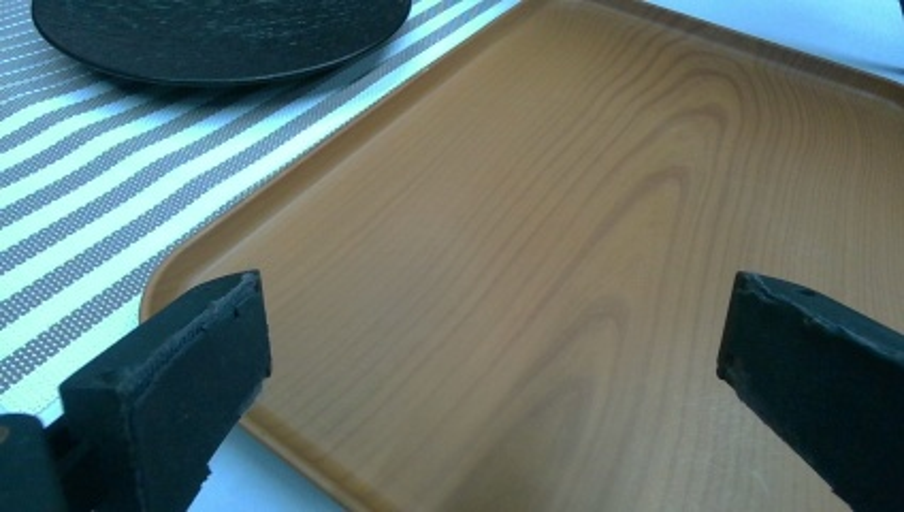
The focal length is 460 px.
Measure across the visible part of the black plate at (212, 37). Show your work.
Actual size ~ 16.2 cm
Edges: (52, 43), (380, 43)
Size in the image = 380 - 52 = 328 px
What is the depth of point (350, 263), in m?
0.182
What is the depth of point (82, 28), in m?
0.249
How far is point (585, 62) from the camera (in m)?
0.297
